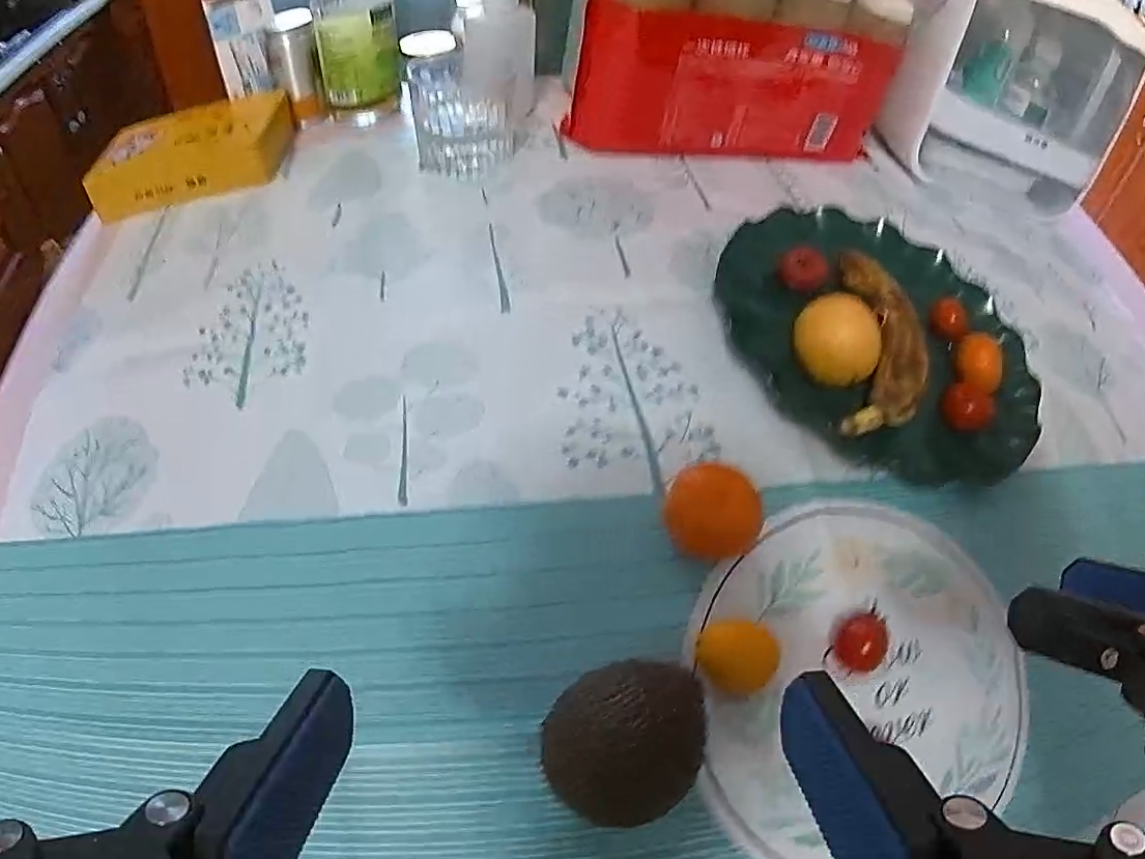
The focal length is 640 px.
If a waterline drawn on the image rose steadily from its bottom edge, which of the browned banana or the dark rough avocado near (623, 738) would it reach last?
the browned banana
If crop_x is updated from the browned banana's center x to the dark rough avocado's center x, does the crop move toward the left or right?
left
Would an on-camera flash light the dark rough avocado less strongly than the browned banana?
no
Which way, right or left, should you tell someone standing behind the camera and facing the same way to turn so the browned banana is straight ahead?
right
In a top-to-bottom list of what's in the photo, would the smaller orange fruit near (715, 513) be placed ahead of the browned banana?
no
